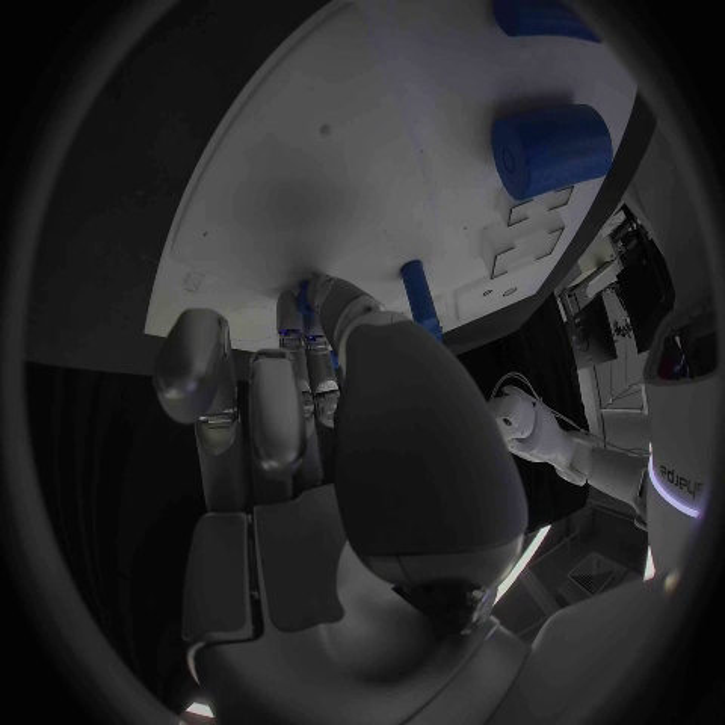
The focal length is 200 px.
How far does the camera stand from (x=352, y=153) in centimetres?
5.7

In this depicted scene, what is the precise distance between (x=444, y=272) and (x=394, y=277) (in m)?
0.055

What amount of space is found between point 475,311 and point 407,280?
0.206 m

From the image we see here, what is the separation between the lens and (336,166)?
0.197ft

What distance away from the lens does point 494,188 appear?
8.8 cm

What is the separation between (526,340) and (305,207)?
5.076 ft

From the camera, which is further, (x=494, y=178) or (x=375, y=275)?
(x=375, y=275)

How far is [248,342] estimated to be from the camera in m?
0.182

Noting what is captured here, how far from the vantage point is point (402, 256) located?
11.9 cm

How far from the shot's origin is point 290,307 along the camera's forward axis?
0.421 feet

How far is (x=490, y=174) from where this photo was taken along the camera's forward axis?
7.9 centimetres

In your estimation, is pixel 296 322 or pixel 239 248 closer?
pixel 239 248

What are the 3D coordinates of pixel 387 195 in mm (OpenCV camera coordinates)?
(13, -58, 77)

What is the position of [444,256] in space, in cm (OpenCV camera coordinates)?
(6.8, -6.6, 14.2)

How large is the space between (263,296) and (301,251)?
1.68 inches

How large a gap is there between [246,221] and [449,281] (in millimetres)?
171

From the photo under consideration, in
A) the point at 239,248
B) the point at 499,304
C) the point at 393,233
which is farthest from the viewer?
the point at 499,304

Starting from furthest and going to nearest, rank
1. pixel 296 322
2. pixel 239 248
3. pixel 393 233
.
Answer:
pixel 296 322 → pixel 393 233 → pixel 239 248

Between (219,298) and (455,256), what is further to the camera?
(455,256)

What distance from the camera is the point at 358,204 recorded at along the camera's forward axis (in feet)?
0.257

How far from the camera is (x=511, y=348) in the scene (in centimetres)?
115.9

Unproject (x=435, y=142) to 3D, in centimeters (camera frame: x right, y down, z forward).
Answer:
(3.4, -7.6, 6.5)

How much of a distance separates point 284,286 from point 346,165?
0.074 m
